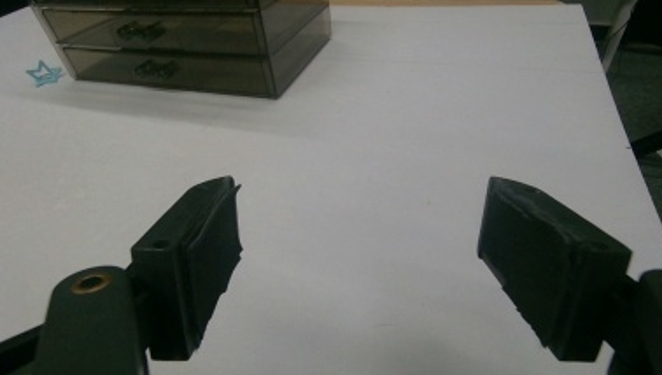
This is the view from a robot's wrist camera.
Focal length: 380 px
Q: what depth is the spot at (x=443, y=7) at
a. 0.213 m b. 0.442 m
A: b
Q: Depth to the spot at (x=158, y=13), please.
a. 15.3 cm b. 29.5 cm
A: b
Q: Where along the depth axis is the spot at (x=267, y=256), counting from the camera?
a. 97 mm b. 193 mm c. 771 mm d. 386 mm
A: b
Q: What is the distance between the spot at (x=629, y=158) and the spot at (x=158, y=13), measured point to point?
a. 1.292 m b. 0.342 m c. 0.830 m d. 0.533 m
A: b
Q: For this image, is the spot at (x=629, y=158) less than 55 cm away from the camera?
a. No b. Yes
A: b
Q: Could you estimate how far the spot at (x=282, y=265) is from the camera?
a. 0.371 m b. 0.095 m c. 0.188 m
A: c
